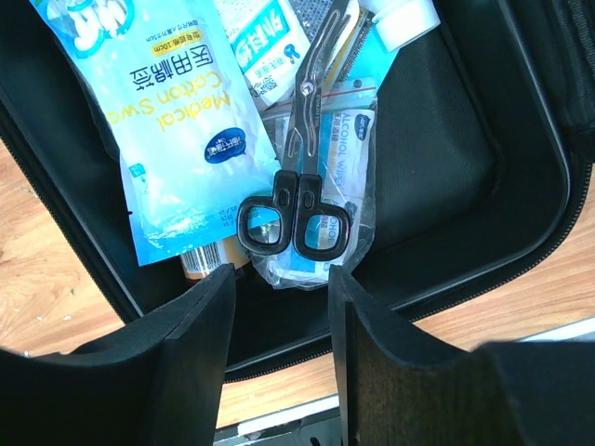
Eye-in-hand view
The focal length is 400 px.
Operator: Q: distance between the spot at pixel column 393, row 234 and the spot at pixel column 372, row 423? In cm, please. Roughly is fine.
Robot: 21 cm
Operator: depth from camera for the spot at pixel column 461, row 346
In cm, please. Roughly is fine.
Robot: 28 cm
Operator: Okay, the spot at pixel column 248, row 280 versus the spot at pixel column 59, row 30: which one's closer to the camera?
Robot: the spot at pixel column 59, row 30
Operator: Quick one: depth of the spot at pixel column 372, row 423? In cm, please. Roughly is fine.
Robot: 6 cm
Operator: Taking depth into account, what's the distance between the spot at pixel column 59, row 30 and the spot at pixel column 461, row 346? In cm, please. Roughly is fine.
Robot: 32 cm
